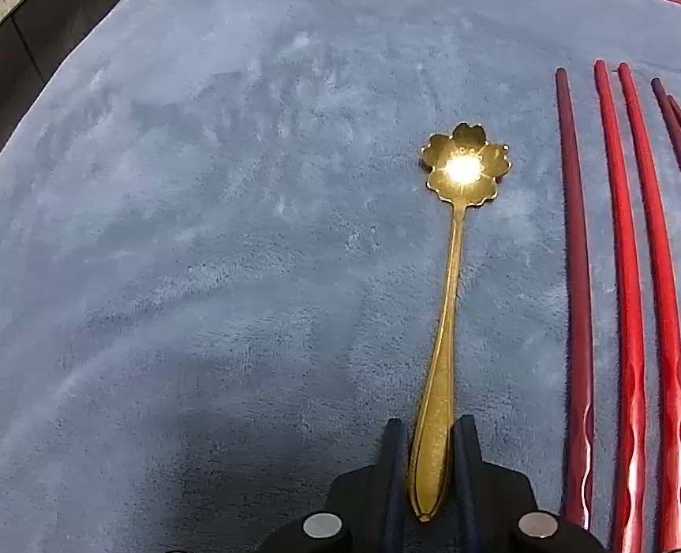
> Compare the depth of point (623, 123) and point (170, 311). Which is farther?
point (623, 123)
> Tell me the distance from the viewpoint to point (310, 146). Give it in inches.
approximately 6.6 inches
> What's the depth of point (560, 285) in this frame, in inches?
approximately 5.4 inches
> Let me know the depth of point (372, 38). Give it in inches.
approximately 7.7 inches
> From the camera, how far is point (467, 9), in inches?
approximately 8.1 inches
